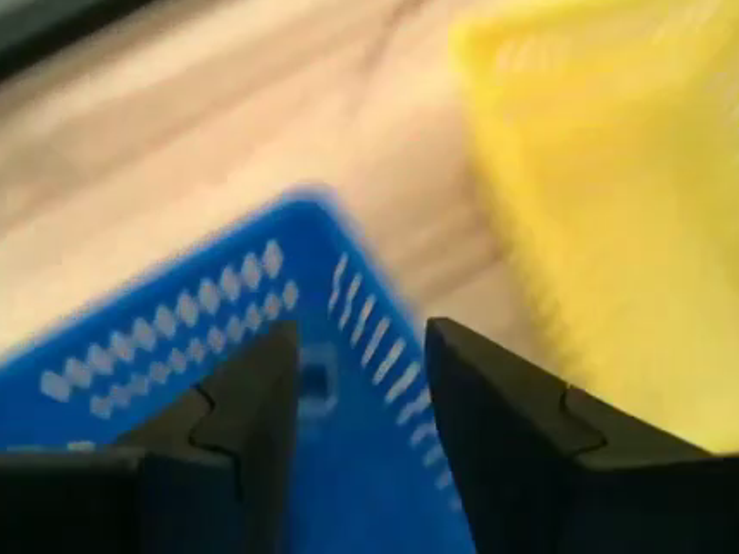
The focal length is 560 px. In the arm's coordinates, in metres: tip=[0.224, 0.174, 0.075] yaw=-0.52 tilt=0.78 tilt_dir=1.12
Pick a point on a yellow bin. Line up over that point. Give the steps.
Yellow bin: pixel (664, 83)
Going straight down, the gripper lands at: (364, 402)
Offset right in the image: about 0.113 m
Offset up in the image: about 0.109 m
Image right, in the arm's axes = (cos(yaw), sin(yaw)) = (cos(-0.52), sin(-0.52)) = (0.868, -0.497)
Image up, in the arm's axes = (-sin(yaw), cos(yaw)) = (0.497, 0.868)
Move = offset right * image right + offset up * image up = 0.113 * (0.868, -0.497) + 0.109 * (0.497, 0.868) = (0.152, 0.038) m
Target = tip + move = (0.224, 0.174) + (0.152, 0.038) = (0.376, 0.212) m
Length of the move = sqrt(0.152^2 + 0.038^2) = 0.157 m
Lined up before the move (within 0.02 m)? 0.157 >= 0.02, so no
